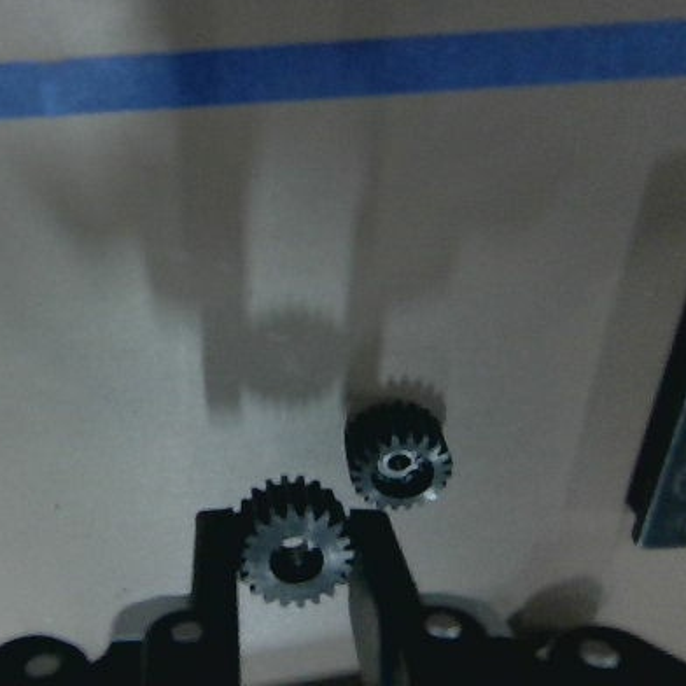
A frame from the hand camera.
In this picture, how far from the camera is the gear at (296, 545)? Depth: 143 mm.
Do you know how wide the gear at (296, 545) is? It's about 18 mm across.
